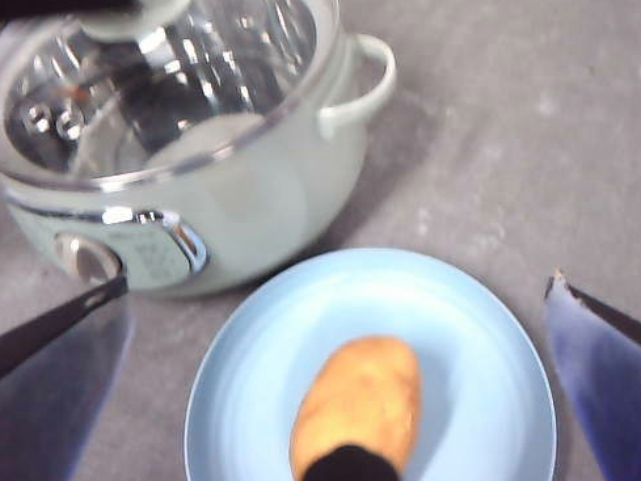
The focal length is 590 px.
<question>In the end effector frame, what up/down move lines me up with the plate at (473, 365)? Roughly is fine. Answer in a sentence.</question>
<answer>The up/down move of the end effector in its own frame that lines it up with the plate is 16 centimeters down.</answer>
<question>What advance is still needed to bring the fingertips level with the potato? Roughly is fine. Answer in a sentence.</question>
<answer>The gripper's remaining advance to be level with the potato is 12 centimeters.</answer>
<question>To get my fingers lined up with the plate, which way and how far do I move sideways? Roughly is fine. Answer in a sentence.</question>
<answer>Taken left-right from the claw, the plate is located 8 centimeters right.</answer>
<question>What is the vertical displacement of the potato from the gripper axis in the gripper's own frame? Roughly is fine. Answer in a sentence.</question>
<answer>Relative to where the jaws point in the wrist view, the potato is 14 centimeters down.</answer>
